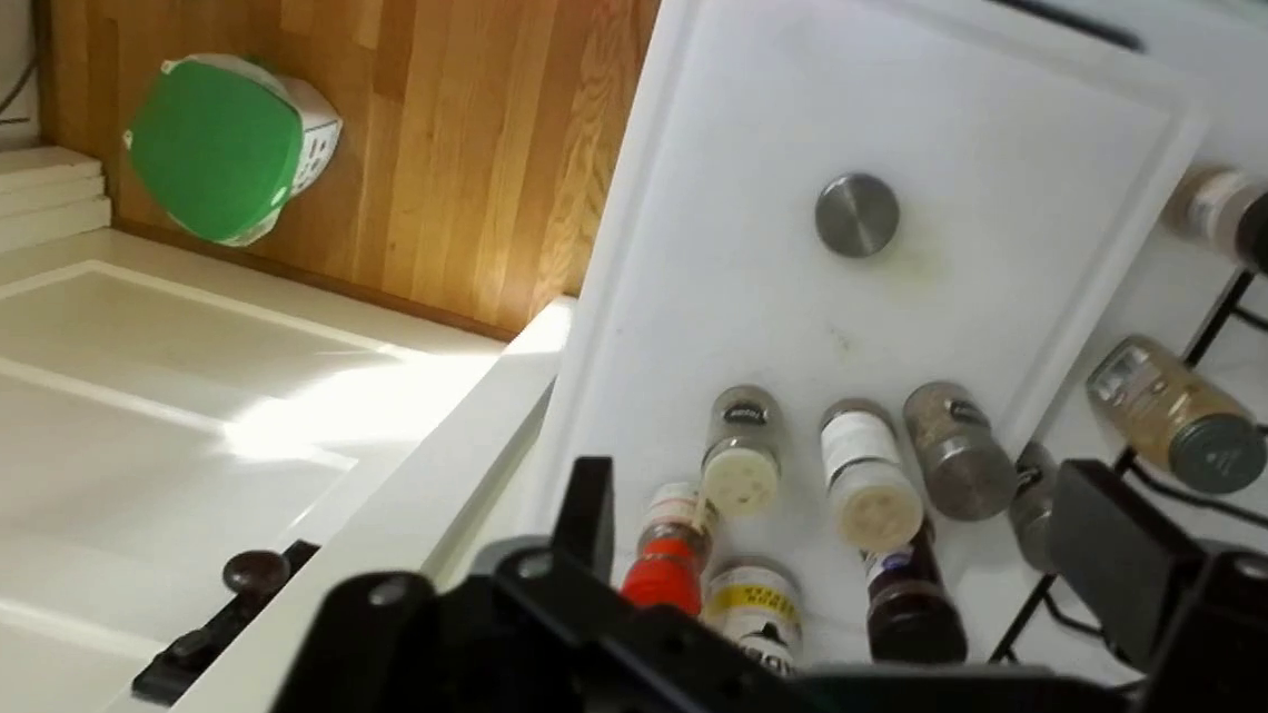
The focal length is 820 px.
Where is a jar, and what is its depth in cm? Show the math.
Pixel: (1190, 432)
Edge pixels: (1101, 364), (1256, 479)
Apparent size = √((1256 − 1101)² + (479 − 364)²) = 193 px
True size ≈ 10.8 cm
Distance = focal length × true size / apparent size = 820 × 10.8 / 193 = 45.9 cm
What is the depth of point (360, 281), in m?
1.693
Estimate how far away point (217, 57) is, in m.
1.429
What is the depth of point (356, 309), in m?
1.646
